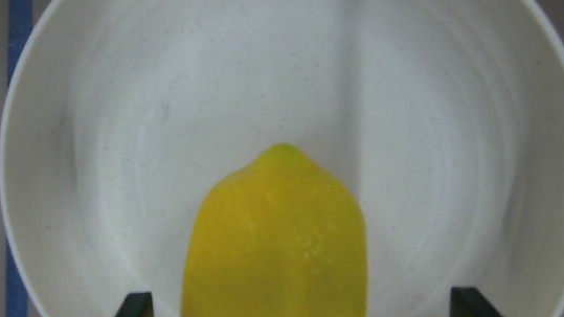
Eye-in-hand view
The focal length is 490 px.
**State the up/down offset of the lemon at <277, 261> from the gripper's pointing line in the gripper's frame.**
2.3 centimetres up

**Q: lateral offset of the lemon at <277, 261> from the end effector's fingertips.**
0.8 centimetres to the left

